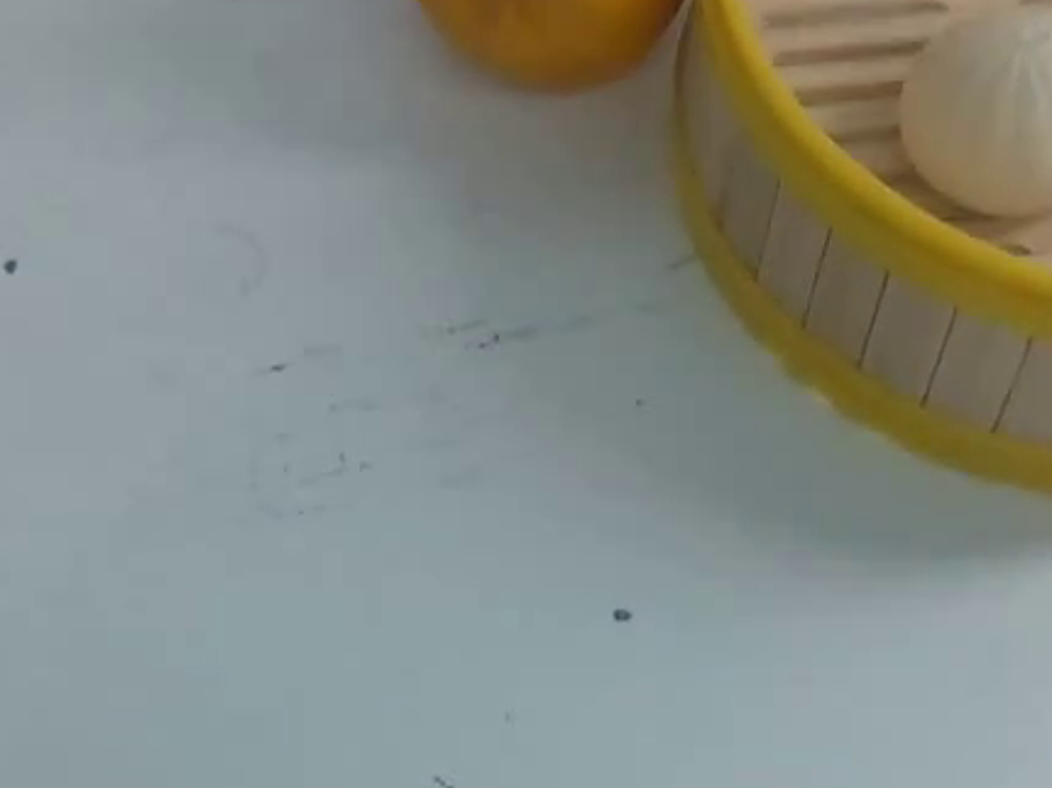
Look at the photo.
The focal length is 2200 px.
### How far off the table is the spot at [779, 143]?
Relative to the table, the height of the spot at [779, 143] is 6.3 cm.

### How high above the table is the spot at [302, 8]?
Measured up from the table, the spot at [302, 8] is at 0.0 cm.

